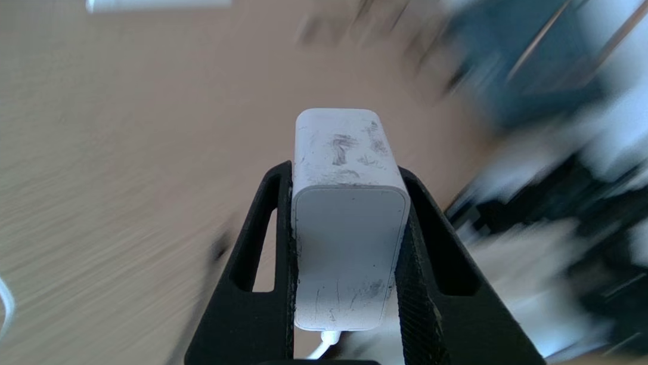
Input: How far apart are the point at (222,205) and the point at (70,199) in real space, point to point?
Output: approx. 12.7 centimetres
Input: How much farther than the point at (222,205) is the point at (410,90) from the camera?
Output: approx. 25.8 centimetres
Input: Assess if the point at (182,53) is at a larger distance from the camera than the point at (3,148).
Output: yes
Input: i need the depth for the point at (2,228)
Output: approx. 25.7 centimetres
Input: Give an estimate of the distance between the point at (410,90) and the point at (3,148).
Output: approx. 52.8 centimetres
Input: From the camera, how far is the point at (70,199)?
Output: approx. 28.7 centimetres
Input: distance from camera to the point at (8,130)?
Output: approx. 26.9 centimetres
